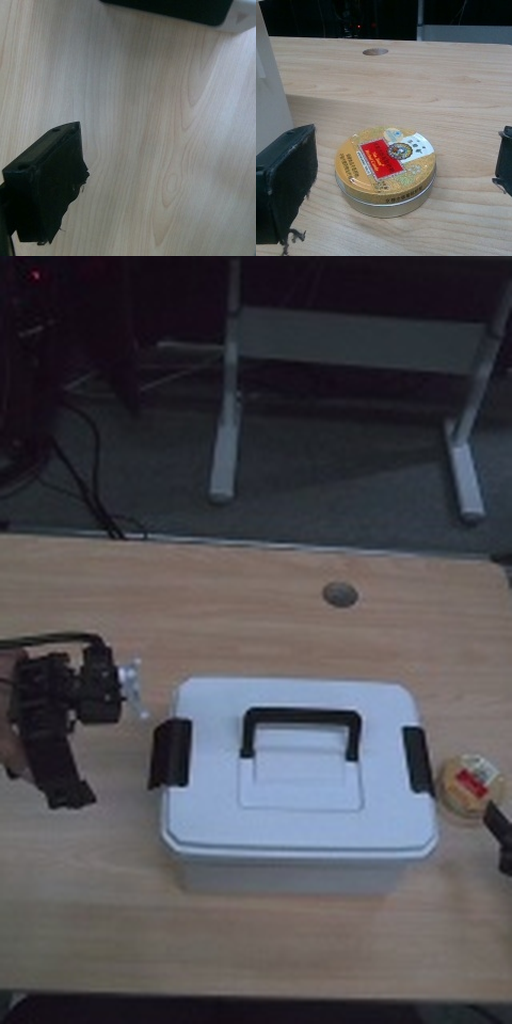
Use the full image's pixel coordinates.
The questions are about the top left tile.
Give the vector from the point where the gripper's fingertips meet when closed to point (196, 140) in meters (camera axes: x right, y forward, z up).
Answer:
(0.057, 0.144, -0.006)

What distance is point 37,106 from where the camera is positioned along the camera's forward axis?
284mm

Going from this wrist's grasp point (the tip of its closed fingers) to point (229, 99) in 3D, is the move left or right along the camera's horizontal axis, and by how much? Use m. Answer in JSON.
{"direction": "right", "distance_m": 0.089}

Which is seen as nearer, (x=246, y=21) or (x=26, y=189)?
(x=26, y=189)

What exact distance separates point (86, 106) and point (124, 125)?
0.048m

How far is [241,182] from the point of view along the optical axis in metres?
0.257

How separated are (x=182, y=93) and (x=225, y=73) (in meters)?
0.049

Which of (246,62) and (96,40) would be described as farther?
(96,40)

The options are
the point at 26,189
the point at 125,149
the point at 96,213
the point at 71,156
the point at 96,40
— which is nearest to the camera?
the point at 26,189

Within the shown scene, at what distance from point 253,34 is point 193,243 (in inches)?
9.96

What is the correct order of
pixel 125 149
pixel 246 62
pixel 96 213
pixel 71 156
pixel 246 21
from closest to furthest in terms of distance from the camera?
1. pixel 71 156
2. pixel 246 21
3. pixel 246 62
4. pixel 125 149
5. pixel 96 213

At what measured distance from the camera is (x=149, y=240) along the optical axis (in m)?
0.295

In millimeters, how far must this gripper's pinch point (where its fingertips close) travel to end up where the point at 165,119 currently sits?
149

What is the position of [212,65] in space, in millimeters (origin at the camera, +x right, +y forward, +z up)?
(90, 236, 66)

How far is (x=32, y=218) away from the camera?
0.070 meters

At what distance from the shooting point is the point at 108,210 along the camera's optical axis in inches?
11.69

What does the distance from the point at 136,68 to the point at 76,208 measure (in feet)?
0.628

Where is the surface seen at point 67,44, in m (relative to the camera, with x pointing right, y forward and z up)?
(-0.065, 0.261, 0.092)

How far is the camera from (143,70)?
252 millimetres

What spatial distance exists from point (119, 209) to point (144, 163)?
0.070 metres

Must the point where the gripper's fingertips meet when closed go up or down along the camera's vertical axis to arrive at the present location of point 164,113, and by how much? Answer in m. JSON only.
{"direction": "up", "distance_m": 0.024}

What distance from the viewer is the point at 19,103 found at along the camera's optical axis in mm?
288

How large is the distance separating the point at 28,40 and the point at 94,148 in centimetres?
14.2

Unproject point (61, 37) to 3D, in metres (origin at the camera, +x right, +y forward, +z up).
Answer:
(-0.072, 0.261, 0.099)

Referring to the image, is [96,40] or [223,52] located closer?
[223,52]

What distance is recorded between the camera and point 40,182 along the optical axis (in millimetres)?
70

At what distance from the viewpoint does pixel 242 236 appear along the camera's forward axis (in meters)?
0.270
